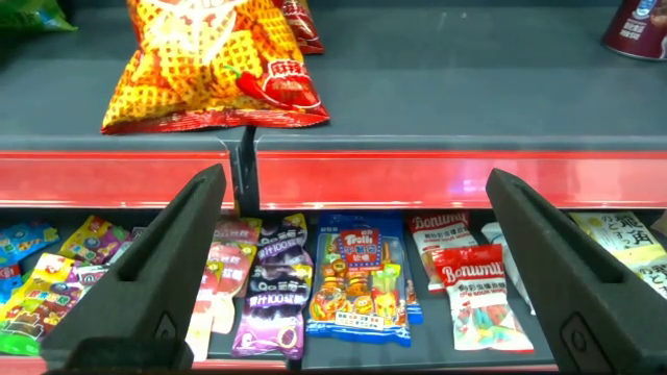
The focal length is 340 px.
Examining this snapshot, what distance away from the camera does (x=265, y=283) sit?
484mm

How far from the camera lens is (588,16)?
0.355 m

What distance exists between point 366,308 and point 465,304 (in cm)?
13.7

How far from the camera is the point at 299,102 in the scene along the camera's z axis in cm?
20.4

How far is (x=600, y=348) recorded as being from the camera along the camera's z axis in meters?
0.071

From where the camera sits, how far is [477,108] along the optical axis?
226 millimetres

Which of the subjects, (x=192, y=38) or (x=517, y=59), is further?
(x=517, y=59)

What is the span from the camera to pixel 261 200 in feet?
0.652

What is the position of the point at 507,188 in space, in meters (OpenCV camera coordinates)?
(0.056, -0.002, 0.111)

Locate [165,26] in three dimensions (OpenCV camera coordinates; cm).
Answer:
(-8.9, -8.7, 17.7)

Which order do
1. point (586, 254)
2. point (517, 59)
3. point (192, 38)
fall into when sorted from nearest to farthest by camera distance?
point (586, 254)
point (192, 38)
point (517, 59)

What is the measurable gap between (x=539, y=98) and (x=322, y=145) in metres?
0.161

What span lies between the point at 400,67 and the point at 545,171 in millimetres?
133

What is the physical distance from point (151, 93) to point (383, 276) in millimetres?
382

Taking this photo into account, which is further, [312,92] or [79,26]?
[79,26]

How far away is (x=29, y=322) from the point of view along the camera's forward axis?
455 millimetres

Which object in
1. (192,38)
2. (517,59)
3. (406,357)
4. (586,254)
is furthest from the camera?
(406,357)

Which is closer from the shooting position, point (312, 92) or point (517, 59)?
point (312, 92)

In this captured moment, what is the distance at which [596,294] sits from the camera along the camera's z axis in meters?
0.072

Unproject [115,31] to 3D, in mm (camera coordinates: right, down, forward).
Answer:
(-202, -149, 311)

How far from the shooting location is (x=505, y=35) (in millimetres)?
320

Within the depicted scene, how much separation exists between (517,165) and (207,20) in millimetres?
189

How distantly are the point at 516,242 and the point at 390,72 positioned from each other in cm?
19.3
